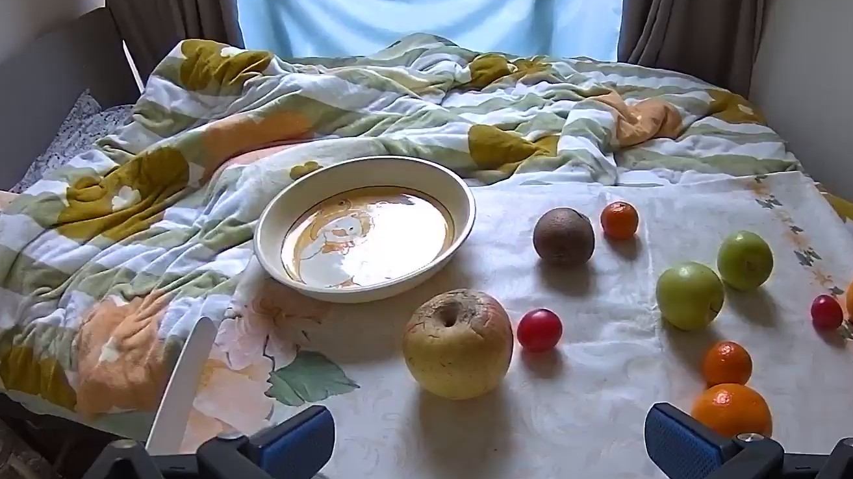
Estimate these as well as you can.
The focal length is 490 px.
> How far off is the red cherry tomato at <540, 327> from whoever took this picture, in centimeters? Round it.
Estimated at 34 centimeters.
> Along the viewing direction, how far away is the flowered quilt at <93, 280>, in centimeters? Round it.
I'd estimate 63 centimeters.
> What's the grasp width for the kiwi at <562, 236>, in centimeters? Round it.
Around 5 centimeters, I'd say.
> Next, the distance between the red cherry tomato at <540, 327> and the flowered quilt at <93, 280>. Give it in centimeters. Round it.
They're about 78 centimeters apart.
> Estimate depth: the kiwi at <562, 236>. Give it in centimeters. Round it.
Maybe 39 centimeters.
